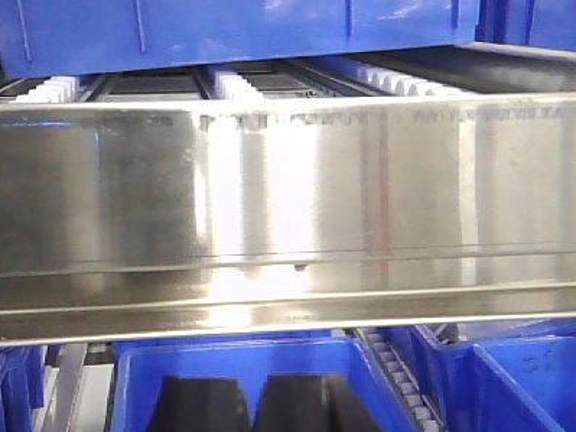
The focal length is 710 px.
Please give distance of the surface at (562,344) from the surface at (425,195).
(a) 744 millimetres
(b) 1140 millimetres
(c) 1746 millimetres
a
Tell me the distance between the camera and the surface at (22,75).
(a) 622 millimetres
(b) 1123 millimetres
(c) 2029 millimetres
a
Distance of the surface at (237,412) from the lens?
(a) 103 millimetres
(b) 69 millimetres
a
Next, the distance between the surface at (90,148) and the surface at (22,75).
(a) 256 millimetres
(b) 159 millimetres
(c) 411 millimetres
c
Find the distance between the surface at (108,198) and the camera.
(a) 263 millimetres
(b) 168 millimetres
a
